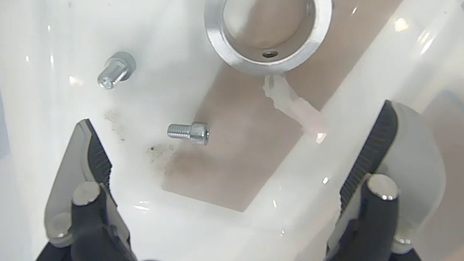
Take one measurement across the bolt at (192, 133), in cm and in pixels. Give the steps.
Physical span ≈ 2.4 cm
Endpoints: (167, 133), (209, 133)
Apparent span = 209 - 167 = 42 px
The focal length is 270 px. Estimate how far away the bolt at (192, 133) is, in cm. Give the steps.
Distance from the camera = focal length × physical span / apparent span = 270 × 2.4 / 42 = 15.4 cm
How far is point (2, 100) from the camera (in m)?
0.139
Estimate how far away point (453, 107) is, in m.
0.142
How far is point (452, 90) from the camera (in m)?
0.147
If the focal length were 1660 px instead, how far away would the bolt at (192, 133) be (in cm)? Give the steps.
Distance from the camera = focal length × physical span / apparent span = 1660 × 2.4 / 42 = 94.9 cm
